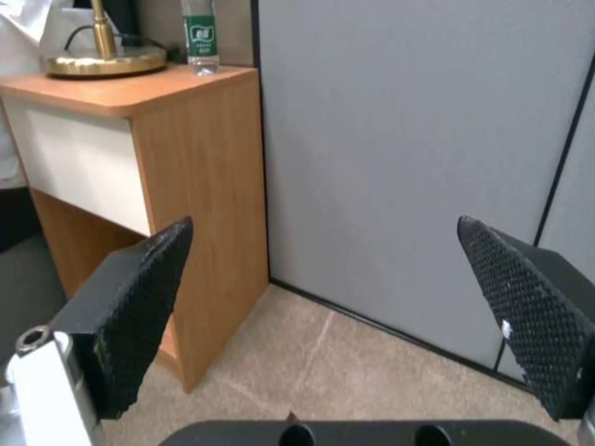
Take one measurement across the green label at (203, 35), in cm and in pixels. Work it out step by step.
Physical size ≈ 5.4 cm
Edges: (186, 37), (215, 34)
Size in pixels = sqrt((215 - 186)^2 + (37 - 34)^2) = 29 px
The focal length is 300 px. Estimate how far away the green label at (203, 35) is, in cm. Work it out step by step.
Distance from the camera = focal length * physical size / size in pixels = 300 * 5.4 / 29 = 55.9 cm
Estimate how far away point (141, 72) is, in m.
0.62
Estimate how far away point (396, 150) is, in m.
0.58
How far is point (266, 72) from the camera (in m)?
0.66
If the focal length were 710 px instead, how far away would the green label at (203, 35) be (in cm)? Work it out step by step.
Distance from the camera = focal length * physical size / size in pixels = 710 * 5.4 / 29 = 132.2 cm
